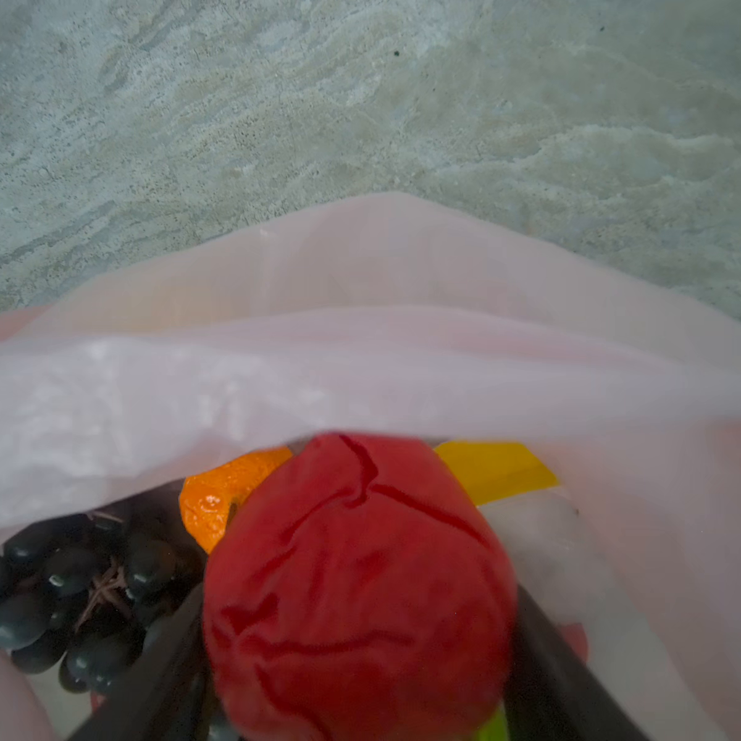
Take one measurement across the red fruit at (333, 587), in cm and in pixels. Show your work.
Physical size ~ 5.9 cm
Edges: (204, 587), (517, 587)
Size in the image = 517 - 204 = 313 px
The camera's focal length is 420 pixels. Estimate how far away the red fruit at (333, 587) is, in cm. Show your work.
Distance from the camera = focal length * physical size / size in the image = 420 * 5.9 / 313 = 7.9 cm
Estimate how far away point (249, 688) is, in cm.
6.8
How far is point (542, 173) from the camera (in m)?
0.197
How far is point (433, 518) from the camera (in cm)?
7.8
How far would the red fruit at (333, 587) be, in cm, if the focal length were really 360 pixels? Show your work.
Distance from the camera = focal length * physical size / size in the image = 360 * 5.9 / 313 = 6.8 cm
